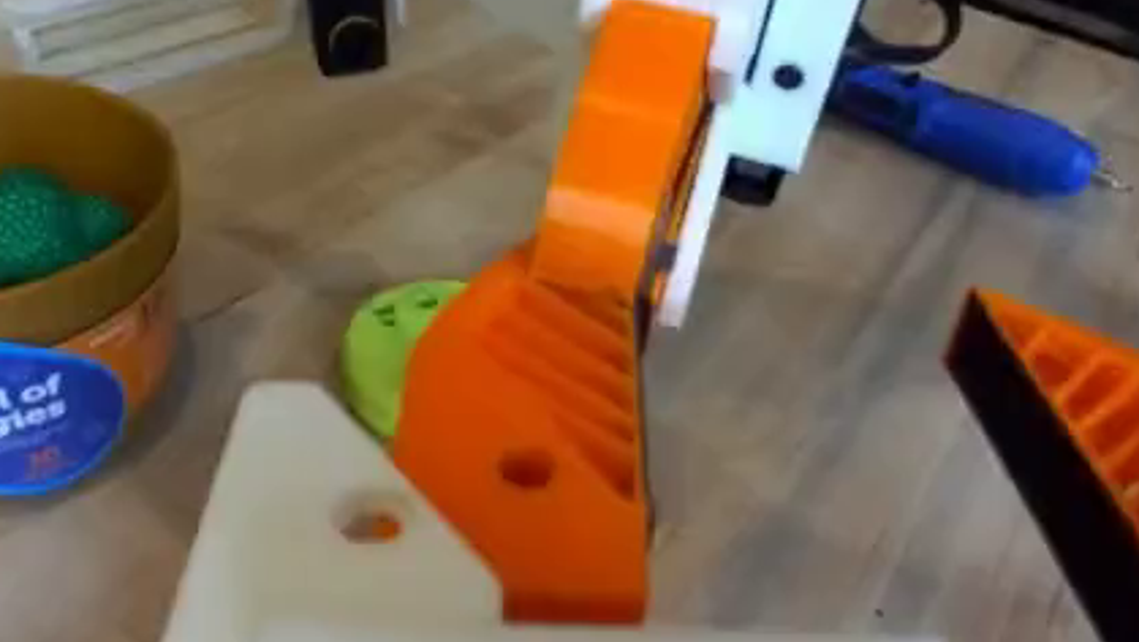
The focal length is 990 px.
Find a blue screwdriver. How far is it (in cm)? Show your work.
Pixel: (977, 134)
Endpoints: (970, 173), (994, 101)
Size in pixels = sqrt((994 - 970)^2 + (173 - 101)^2) = 76 px
Real size ≈ 4.6 cm
Depth = focal length * real size / size in pixels = 990 * 4.6 / 76 = 59.9 cm
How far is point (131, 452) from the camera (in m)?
0.37
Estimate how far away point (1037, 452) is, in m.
0.15
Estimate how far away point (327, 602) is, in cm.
9.1
